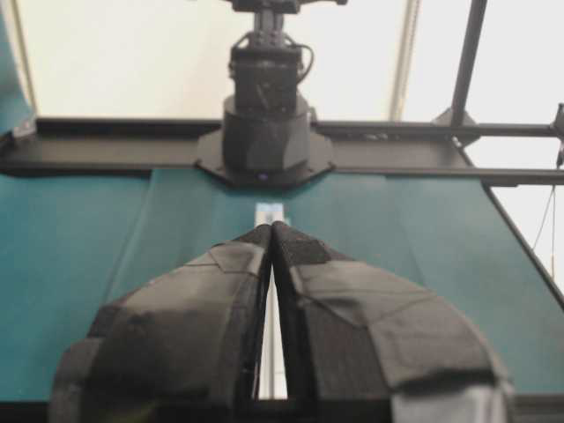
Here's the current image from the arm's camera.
range to the point at x=352, y=92 = 153.8 centimetres
z offset the point at x=533, y=132 from the point at x=58, y=259 = 35.0 centimetres
the point at x=365, y=149 z distance from camera = 91.3 centimetres
